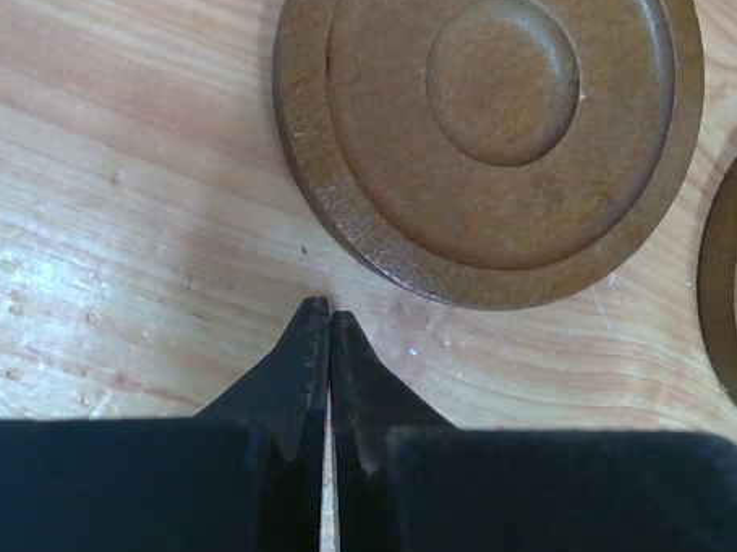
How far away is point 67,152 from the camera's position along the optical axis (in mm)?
131

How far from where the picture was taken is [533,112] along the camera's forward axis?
6.12 inches

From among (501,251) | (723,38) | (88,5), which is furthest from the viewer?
(723,38)

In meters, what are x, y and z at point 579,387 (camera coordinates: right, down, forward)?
(0.057, 0.030, 0.176)

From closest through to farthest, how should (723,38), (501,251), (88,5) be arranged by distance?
1. (88,5)
2. (501,251)
3. (723,38)

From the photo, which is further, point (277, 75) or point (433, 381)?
point (433, 381)

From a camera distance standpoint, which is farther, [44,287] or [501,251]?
[501,251]

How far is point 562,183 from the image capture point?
0.157 m

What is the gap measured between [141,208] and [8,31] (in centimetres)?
4.5

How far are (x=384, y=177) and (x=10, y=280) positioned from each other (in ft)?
0.278

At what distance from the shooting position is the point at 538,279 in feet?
0.513

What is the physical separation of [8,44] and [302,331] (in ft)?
0.282

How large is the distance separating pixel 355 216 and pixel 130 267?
0.052 metres

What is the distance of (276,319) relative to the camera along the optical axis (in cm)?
14.9

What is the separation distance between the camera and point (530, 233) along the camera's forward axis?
0.156m

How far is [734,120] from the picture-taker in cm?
18.1

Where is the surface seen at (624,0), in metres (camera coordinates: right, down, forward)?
(0.063, -0.068, 0.155)

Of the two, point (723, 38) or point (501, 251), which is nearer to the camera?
point (501, 251)

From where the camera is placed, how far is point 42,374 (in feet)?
0.444

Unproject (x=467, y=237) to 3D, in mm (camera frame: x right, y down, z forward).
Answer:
(23, -9, 151)

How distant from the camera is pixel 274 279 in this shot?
0.485 ft

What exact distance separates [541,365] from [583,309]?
19 mm
